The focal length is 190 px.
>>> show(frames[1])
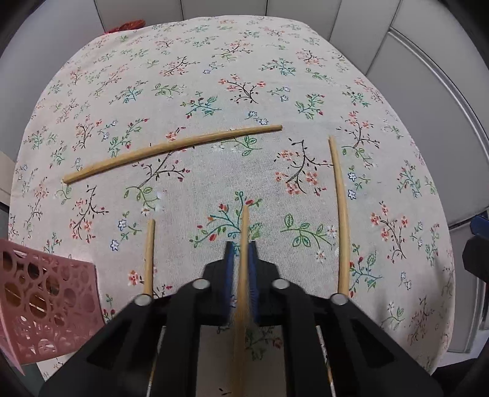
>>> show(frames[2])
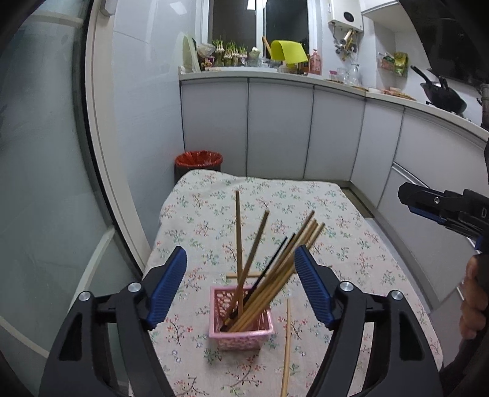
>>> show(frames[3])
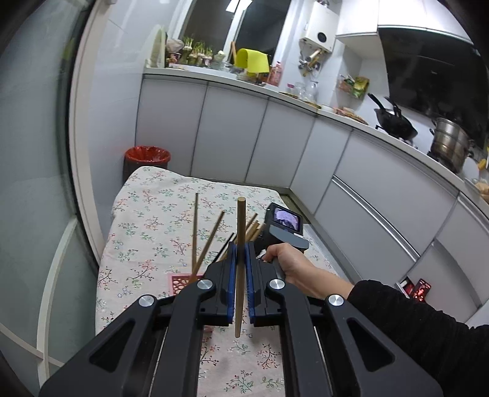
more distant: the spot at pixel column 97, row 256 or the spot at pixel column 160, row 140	The spot at pixel column 160, row 140
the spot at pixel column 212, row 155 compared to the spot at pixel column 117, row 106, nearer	The spot at pixel column 117, row 106
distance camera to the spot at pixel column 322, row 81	1.41 m
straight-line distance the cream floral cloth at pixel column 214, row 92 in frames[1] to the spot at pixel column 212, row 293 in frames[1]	0.19 m
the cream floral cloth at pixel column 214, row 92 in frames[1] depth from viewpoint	0.18 m
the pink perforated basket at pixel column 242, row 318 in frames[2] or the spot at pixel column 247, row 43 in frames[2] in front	The pink perforated basket at pixel column 242, row 318 in frames[2]
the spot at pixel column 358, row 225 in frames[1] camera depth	0.13 m
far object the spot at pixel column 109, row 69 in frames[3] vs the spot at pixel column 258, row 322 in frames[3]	The spot at pixel column 109, row 69 in frames[3]
